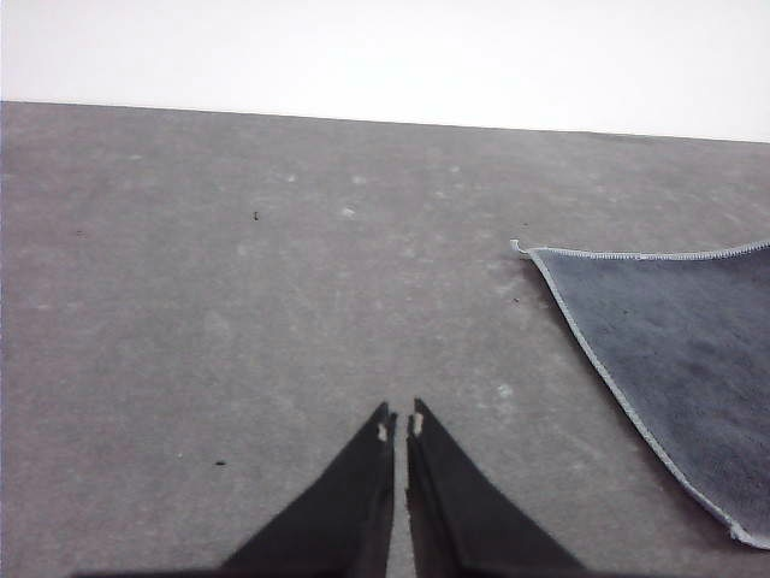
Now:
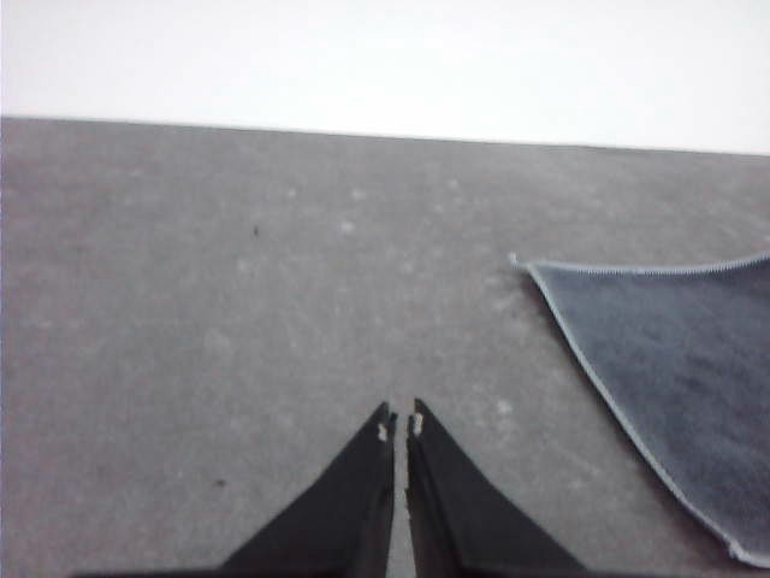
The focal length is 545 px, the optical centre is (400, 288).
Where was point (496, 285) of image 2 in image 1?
[497, 271]
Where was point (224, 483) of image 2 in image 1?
[224, 463]
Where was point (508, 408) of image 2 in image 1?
[509, 392]
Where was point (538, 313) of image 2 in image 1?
[540, 298]
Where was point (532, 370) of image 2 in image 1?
[533, 354]
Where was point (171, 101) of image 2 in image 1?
[170, 86]
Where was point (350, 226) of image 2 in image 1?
[351, 212]
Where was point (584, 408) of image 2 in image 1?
[585, 392]
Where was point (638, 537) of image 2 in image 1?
[639, 519]
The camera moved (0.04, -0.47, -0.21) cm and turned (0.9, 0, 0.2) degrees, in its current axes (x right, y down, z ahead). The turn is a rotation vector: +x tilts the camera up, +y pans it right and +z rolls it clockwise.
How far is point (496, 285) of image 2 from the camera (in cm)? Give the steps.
In image 1: (497, 271)
Lens distortion: small
Corrected for the turn = (497, 271) rotated by (-0.9, 0, -0.2) degrees = (497, 279)
Disparity in y = 279 - 285 = -6 px, too small to triangulate
Depth by eye ≈ 42.4 cm
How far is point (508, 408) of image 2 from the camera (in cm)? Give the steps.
In image 1: (509, 392)
Lens distortion: small
Corrected for the turn = (509, 392) rotated by (-0.9, 0, -0.2) degrees = (510, 401)
Disparity in y = 401 - 408 = -7 px, too small to triangulate
Depth by eye ≈ 30.8 cm
